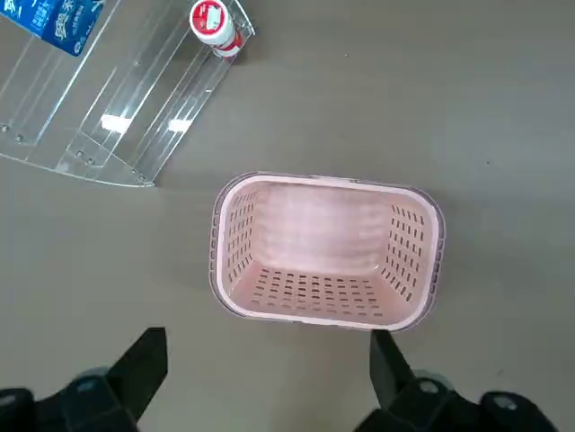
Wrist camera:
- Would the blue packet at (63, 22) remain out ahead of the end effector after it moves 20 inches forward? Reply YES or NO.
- NO
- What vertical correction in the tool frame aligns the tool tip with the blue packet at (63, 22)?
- up 9.0 inches
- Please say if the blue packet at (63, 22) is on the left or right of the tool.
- left
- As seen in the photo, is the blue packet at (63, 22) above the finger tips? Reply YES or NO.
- YES
